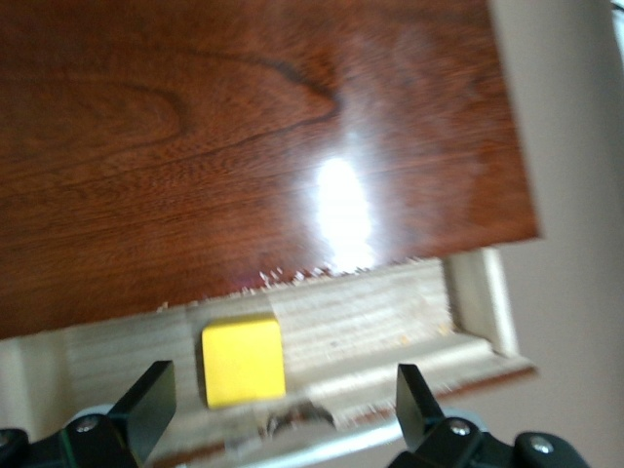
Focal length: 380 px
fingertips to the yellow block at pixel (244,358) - 9.3 cm
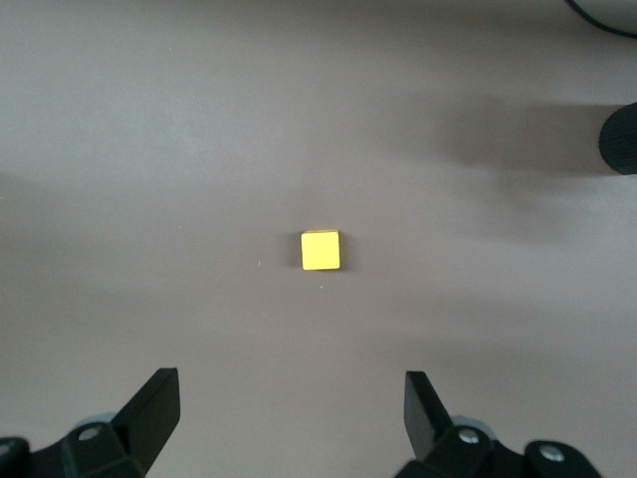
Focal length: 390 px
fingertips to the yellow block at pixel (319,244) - 35.6 cm
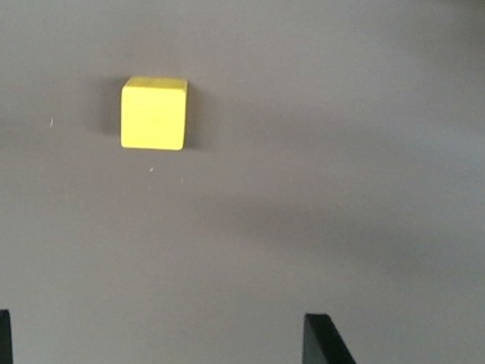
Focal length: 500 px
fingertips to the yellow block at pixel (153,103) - 23.8 cm
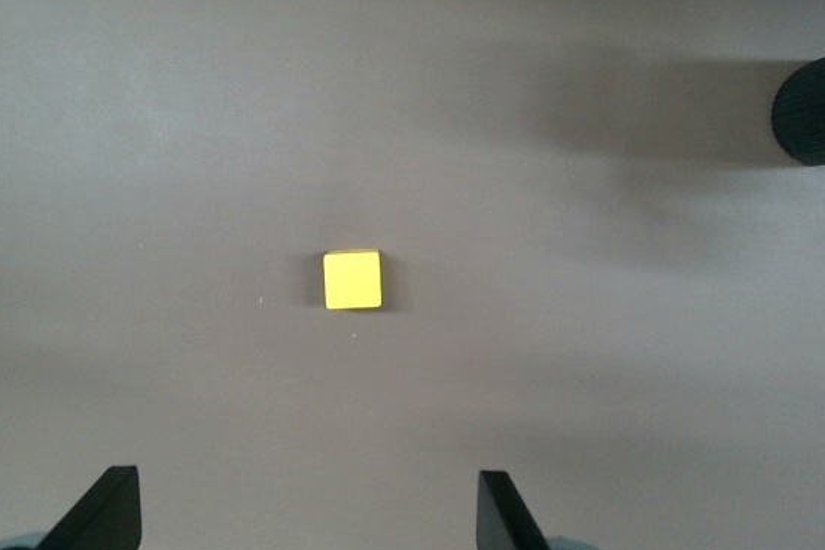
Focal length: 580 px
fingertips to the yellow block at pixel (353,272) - 35.5 cm
